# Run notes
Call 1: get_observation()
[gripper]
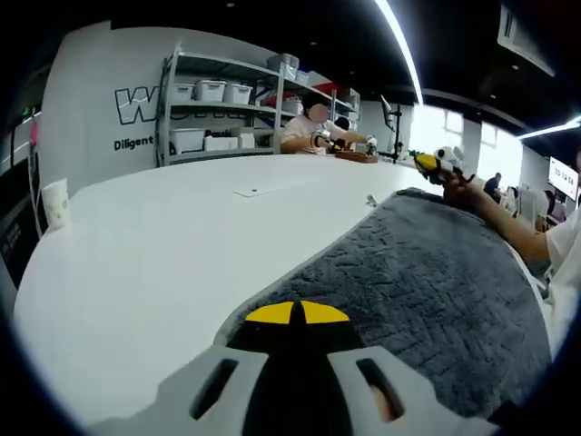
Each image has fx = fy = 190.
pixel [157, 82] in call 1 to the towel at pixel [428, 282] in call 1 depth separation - 1311 mm
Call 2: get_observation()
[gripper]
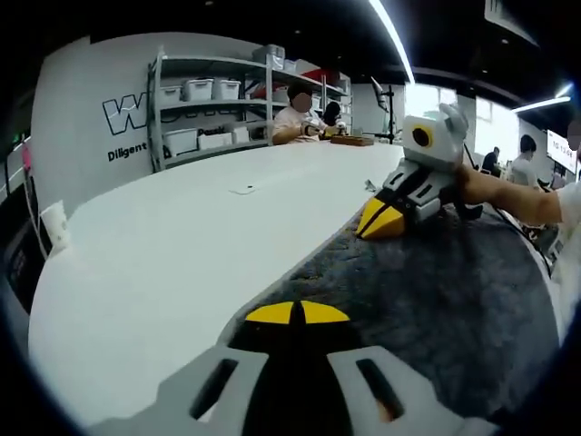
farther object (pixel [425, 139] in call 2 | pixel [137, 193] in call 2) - Pixel [137, 193] in call 2
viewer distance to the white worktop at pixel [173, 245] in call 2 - 191 mm
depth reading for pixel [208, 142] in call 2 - 2006 mm
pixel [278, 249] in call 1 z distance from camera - 196 mm
